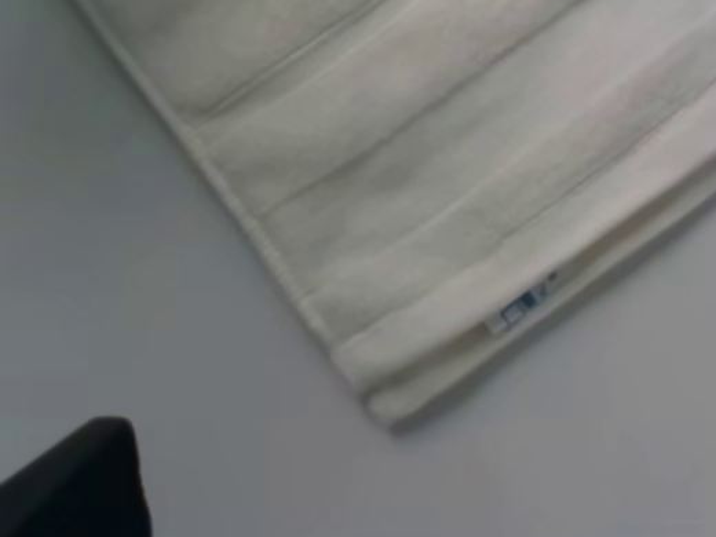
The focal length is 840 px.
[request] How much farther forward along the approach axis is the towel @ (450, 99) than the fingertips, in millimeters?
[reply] 159
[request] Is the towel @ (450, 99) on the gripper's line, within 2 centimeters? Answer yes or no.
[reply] yes
